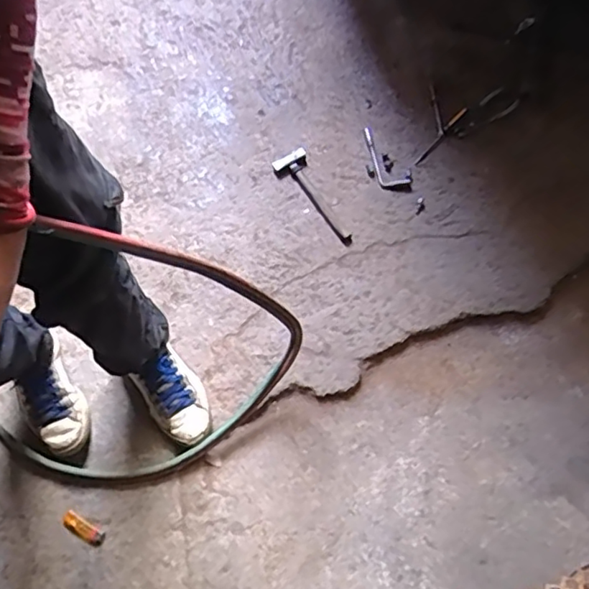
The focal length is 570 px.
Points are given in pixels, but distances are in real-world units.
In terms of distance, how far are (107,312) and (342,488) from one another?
22.58 inches

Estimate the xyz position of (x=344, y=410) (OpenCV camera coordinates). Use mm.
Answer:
(100, 233, 1153)

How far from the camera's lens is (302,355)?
3.927 ft

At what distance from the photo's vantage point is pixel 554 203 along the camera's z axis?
131.9cm

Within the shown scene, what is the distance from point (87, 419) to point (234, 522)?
0.347 metres

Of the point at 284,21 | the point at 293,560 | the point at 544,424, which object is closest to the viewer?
the point at 293,560

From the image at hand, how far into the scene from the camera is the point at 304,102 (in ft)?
4.936

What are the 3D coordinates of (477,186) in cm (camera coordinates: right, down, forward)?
(43.5, -25.7, 136.7)

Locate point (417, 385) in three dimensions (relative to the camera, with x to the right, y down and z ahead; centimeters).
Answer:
(25.5, 18.8, 118.9)

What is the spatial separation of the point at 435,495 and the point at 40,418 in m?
0.757

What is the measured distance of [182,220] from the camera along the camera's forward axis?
133.5cm

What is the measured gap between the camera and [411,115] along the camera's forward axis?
1493mm

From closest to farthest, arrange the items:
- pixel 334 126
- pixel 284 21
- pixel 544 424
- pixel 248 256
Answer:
pixel 544 424, pixel 248 256, pixel 334 126, pixel 284 21

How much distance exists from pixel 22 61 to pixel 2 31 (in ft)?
0.085

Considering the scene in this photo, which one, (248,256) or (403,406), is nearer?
(403,406)

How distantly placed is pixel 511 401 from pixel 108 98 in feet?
4.053

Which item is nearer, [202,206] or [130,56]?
[202,206]

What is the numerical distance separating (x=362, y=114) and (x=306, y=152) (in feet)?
0.645

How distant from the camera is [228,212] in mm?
1353

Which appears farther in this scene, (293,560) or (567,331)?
(567,331)

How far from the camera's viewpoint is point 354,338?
3.948ft

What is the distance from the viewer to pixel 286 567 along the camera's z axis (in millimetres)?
1032

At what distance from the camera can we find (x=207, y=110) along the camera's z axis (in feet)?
4.907
